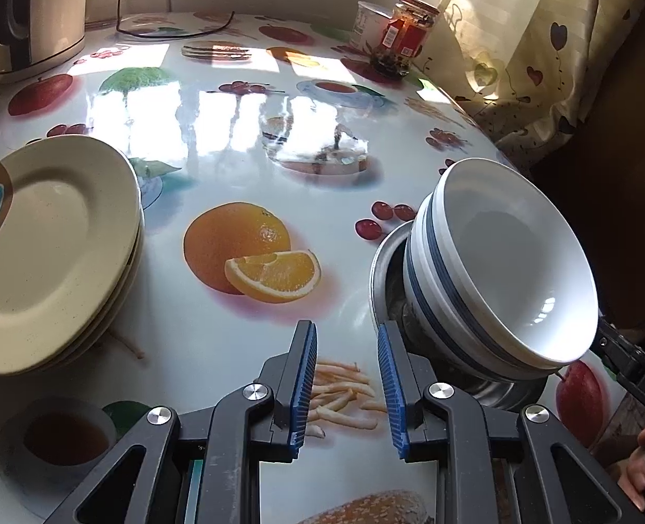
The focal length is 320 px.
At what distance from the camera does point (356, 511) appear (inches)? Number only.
4.6

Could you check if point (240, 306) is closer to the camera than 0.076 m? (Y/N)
N

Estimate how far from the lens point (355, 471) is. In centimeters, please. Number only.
13.0

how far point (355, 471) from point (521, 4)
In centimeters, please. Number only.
71.8

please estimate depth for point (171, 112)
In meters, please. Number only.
0.230

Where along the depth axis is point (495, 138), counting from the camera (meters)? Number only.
0.570

